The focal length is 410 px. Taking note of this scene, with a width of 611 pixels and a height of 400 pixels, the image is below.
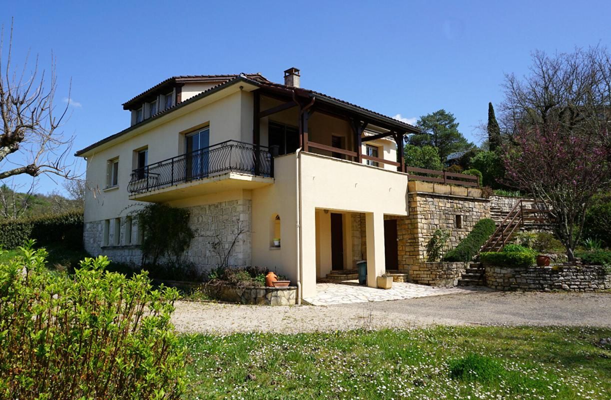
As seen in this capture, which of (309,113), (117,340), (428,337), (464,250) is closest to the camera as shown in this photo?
(117,340)

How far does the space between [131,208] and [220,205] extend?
6247 mm

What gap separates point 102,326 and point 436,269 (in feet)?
46.9

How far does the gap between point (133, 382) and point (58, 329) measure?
22.3 inches

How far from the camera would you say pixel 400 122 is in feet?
51.8

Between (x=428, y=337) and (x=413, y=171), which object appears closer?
(x=428, y=337)

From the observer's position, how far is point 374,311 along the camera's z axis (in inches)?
397

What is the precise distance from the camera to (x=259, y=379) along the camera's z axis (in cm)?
453

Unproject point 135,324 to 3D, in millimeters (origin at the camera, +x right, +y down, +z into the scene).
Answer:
(-1218, 894, 2930)

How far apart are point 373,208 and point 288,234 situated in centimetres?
376

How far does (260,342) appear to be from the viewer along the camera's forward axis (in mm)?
6137

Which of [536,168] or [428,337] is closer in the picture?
[428,337]

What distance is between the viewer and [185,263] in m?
15.0

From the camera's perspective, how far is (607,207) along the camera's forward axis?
18.3 metres

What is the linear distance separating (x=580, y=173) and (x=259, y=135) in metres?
11.3

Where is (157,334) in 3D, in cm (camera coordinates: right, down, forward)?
(-96, 88, 266)

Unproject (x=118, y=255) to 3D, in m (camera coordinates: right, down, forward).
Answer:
(-8.52, 2.52, 18.64)

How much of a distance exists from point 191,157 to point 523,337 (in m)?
12.1

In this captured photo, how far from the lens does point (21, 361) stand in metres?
2.43

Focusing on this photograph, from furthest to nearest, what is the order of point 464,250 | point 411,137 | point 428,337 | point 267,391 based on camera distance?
point 411,137 > point 464,250 > point 428,337 > point 267,391

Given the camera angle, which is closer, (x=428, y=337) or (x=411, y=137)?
(x=428, y=337)

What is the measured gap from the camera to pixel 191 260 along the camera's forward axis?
14938mm

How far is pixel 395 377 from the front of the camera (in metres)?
4.60
